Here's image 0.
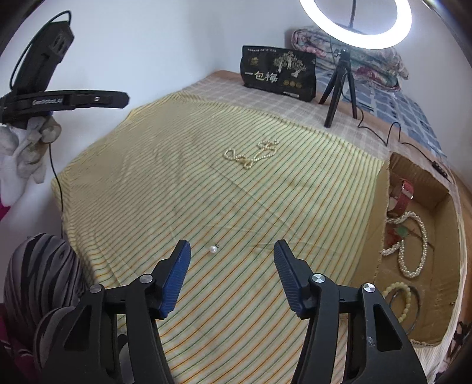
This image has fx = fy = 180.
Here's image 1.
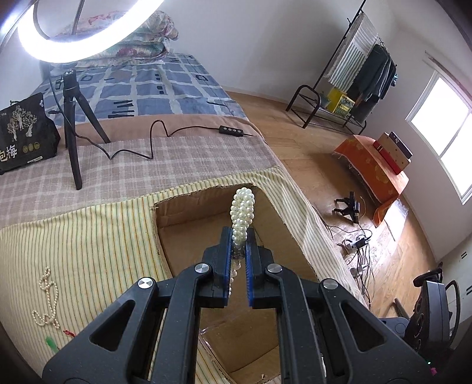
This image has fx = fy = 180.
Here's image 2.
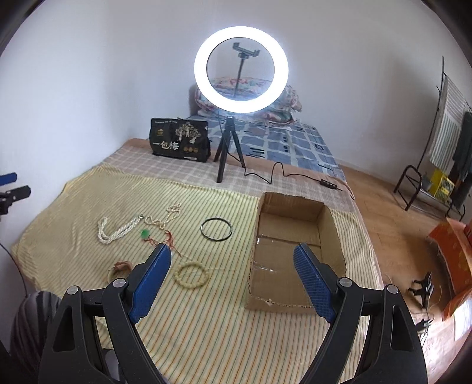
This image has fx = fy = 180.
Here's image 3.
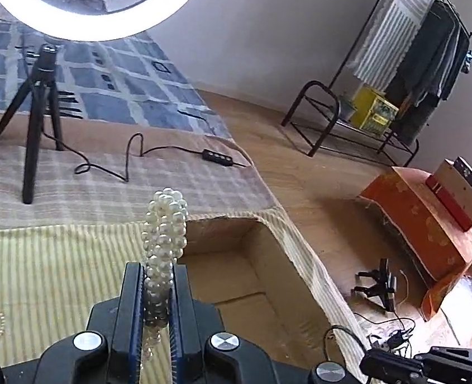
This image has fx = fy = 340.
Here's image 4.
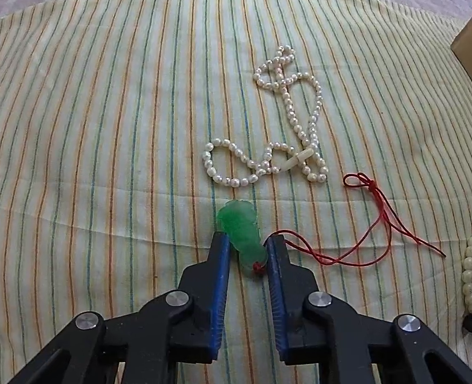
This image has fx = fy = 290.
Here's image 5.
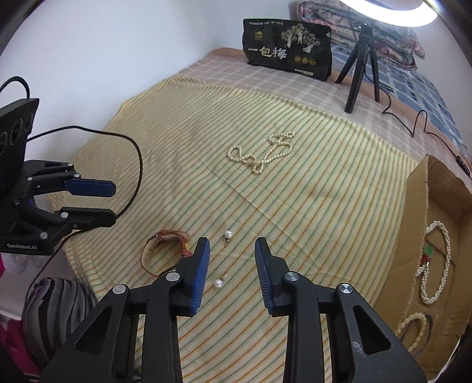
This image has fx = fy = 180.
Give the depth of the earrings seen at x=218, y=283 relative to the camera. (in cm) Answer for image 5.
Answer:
About 16.2 cm
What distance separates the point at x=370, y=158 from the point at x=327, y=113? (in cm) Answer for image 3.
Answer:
About 88.5 cm
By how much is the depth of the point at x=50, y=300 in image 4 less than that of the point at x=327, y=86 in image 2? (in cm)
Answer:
114.4 cm
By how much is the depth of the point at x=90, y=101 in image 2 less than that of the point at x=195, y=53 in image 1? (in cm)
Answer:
73.4 cm
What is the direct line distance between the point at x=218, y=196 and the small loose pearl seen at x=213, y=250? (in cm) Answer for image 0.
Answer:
About 7.8 cm
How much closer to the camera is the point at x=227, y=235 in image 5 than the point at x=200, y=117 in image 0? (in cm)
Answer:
20.3 cm
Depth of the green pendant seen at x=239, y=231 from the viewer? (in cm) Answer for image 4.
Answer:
About 12.0 cm
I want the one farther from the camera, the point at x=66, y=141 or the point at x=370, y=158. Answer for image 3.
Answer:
The point at x=370, y=158
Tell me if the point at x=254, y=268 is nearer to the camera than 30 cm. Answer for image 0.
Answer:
Yes
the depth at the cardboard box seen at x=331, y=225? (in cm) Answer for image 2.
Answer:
About 35.7 cm
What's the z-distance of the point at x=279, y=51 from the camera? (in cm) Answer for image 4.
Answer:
About 16.6 cm
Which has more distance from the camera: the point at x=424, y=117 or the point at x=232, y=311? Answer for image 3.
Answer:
The point at x=424, y=117
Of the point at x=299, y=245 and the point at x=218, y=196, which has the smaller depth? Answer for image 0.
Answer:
The point at x=299, y=245
